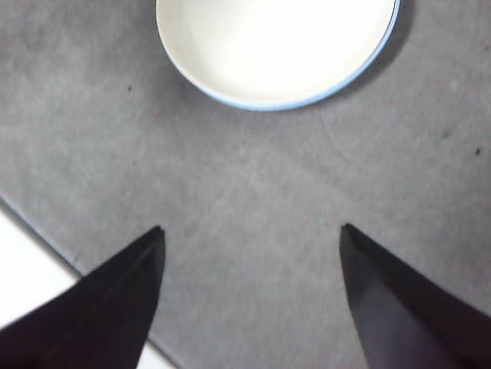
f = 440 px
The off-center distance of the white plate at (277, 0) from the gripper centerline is 24 mm right.
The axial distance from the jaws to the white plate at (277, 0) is 313 mm.
